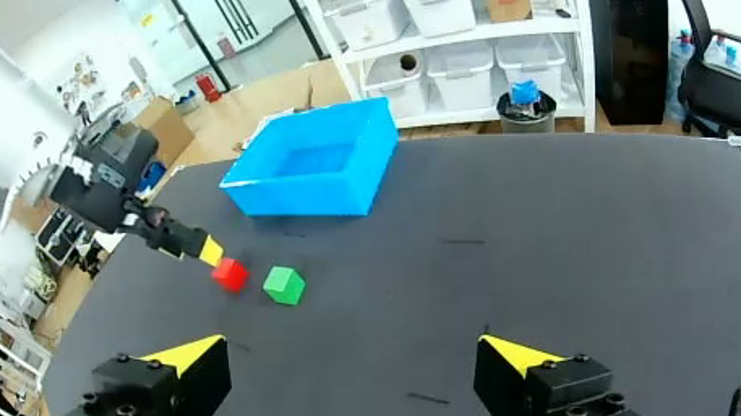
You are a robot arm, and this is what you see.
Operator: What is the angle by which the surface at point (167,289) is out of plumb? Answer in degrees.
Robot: 90
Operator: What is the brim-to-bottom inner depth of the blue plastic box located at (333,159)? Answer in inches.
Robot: 3
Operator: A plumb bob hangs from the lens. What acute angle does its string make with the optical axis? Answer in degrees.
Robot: 49
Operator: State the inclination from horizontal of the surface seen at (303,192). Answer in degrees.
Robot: 89
